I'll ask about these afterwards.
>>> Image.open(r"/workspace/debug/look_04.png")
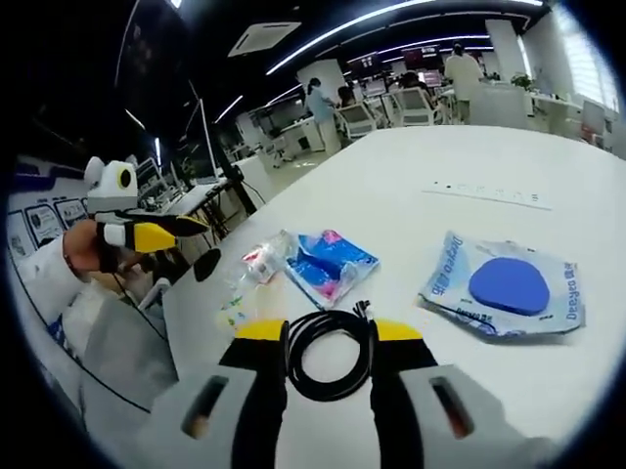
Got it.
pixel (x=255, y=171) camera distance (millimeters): 1920
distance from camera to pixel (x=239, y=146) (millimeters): 4982
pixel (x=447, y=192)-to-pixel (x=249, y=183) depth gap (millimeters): 1532
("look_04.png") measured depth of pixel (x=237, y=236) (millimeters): 540
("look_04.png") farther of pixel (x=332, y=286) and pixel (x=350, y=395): pixel (x=332, y=286)
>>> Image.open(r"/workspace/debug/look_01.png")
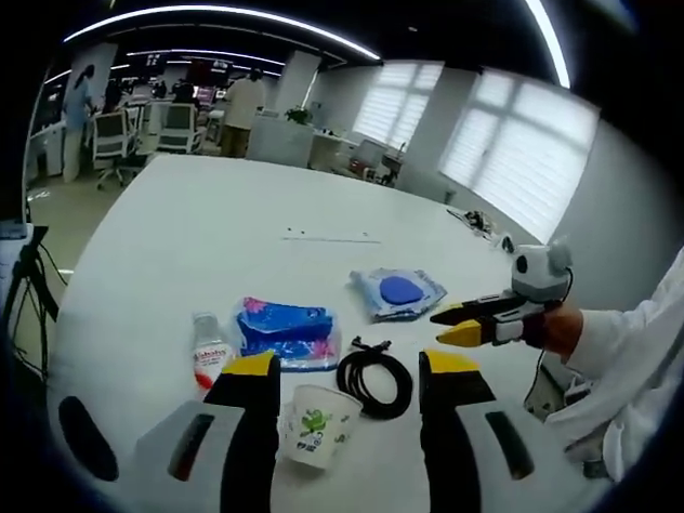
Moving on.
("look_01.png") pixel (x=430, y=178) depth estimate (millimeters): 1774
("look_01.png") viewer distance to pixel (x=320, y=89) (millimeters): 5247
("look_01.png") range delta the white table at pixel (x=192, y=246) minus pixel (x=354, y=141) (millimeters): -3815
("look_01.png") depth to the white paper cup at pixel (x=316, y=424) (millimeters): 163
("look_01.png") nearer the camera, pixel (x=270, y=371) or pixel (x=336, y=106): pixel (x=270, y=371)
